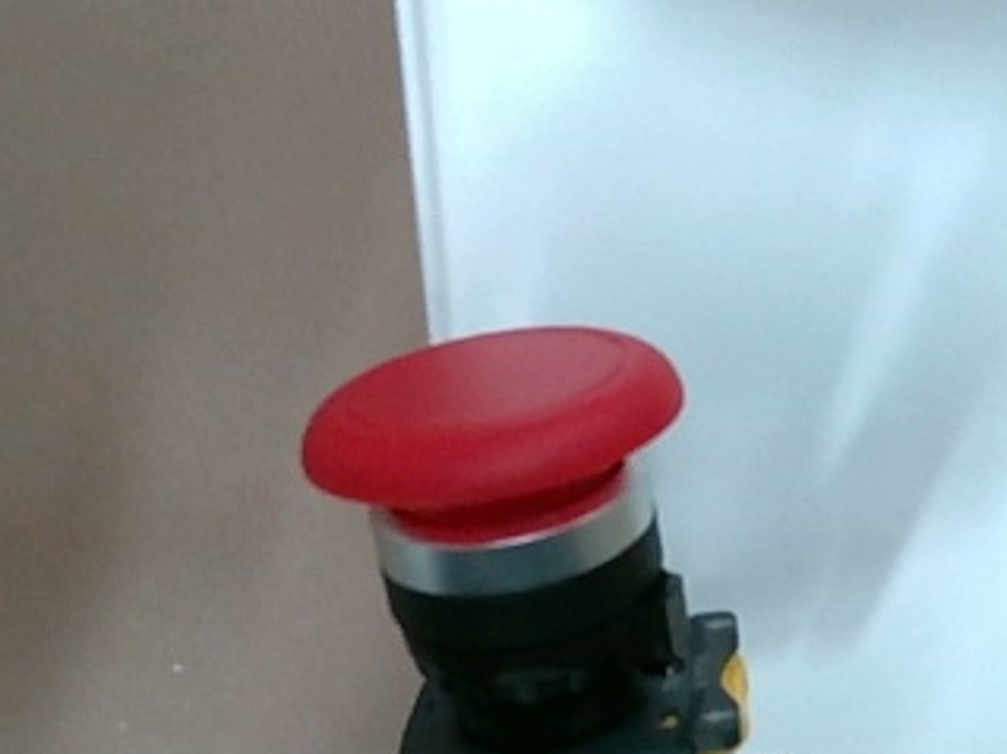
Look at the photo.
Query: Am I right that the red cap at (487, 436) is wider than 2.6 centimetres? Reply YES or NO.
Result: YES
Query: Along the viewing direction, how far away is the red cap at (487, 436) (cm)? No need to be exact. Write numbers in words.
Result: twelve centimetres
